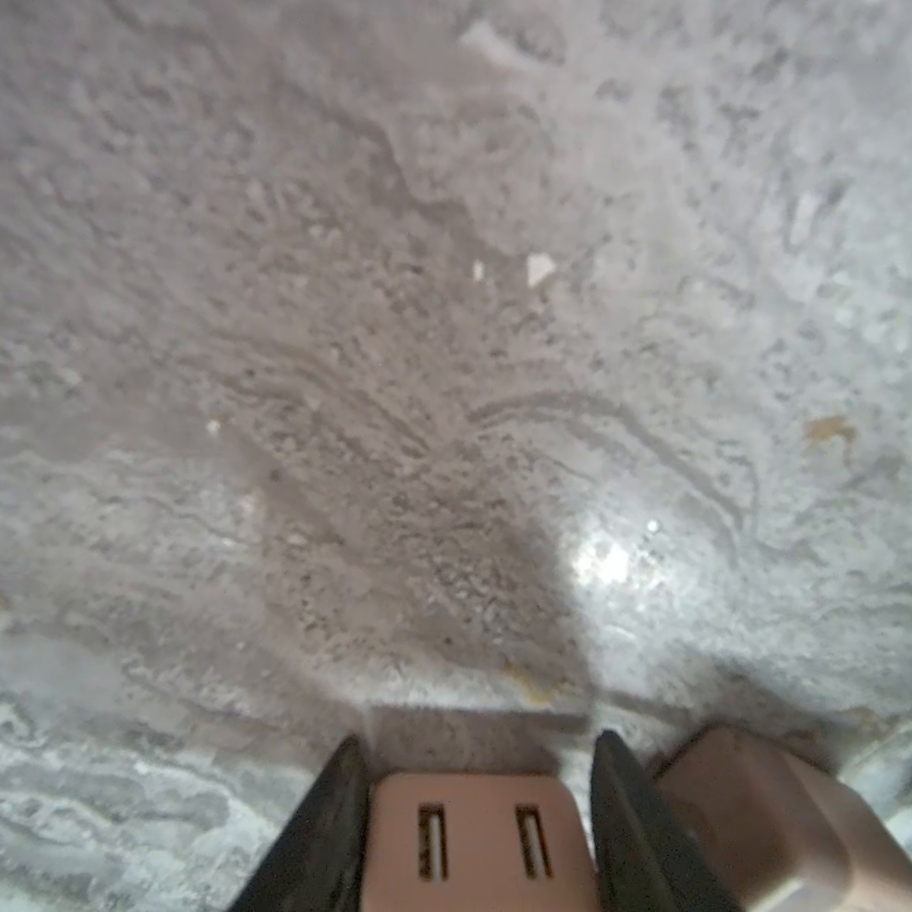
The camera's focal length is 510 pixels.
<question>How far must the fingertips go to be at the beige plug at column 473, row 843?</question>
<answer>1.6 cm</answer>
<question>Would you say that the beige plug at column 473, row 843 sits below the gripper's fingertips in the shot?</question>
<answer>yes</answer>
